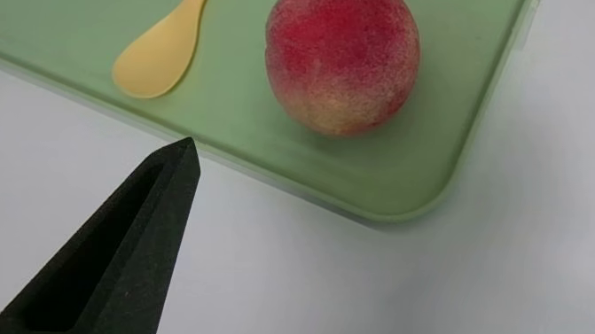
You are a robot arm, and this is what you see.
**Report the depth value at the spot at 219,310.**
29.9 centimeters

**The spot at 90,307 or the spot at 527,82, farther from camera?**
The spot at 527,82

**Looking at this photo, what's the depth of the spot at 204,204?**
31.6 centimeters

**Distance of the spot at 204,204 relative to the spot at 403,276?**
11.4 centimeters

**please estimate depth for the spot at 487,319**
25.9 centimeters

